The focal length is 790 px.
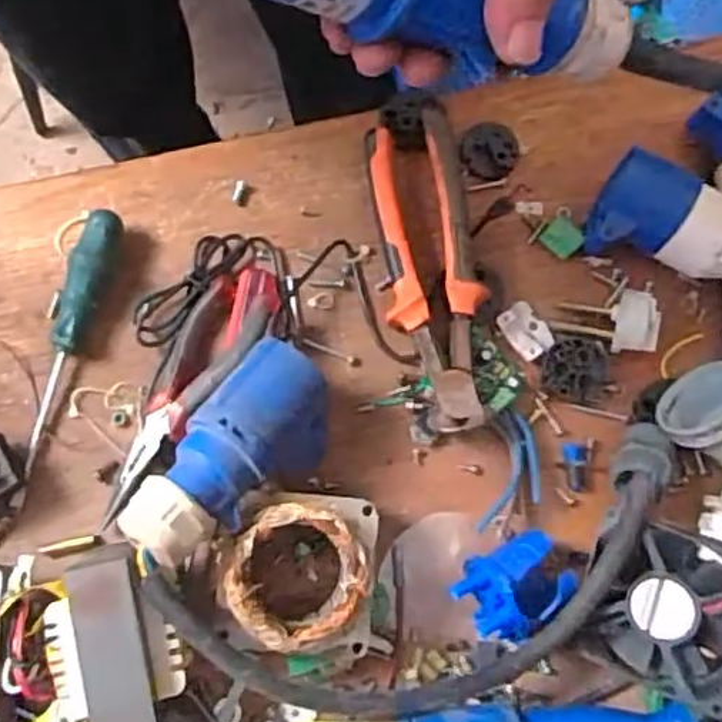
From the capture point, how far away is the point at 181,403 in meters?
0.44

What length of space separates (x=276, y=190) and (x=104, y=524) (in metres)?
0.23

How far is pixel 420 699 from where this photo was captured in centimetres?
39.4

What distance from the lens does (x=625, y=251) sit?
0.50m

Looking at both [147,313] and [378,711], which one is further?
[147,313]

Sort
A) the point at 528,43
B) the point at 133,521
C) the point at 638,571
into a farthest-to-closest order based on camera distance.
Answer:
the point at 638,571, the point at 133,521, the point at 528,43

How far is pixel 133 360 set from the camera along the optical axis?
0.47m

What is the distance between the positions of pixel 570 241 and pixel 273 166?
189 millimetres

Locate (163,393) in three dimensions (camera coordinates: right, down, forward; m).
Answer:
(-0.115, 0.018, 0.451)

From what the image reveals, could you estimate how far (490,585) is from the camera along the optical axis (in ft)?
1.39

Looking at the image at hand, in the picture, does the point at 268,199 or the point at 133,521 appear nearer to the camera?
the point at 133,521

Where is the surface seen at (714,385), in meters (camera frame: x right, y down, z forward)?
(0.196, 0.013, 0.462)

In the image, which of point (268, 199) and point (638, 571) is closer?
point (638, 571)

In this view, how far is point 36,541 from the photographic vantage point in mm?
441

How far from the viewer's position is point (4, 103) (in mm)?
1205

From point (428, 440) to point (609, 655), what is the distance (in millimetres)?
150

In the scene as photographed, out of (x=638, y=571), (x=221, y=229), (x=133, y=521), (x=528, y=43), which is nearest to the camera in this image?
(x=528, y=43)

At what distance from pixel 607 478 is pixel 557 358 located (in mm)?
74

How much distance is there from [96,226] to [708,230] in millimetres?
354

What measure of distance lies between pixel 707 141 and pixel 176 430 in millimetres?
358

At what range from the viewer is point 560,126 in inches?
20.41

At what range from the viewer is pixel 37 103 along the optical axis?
1.12 meters

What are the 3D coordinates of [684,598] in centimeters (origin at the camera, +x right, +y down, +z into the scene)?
(16.3, 12.0, 42.4)
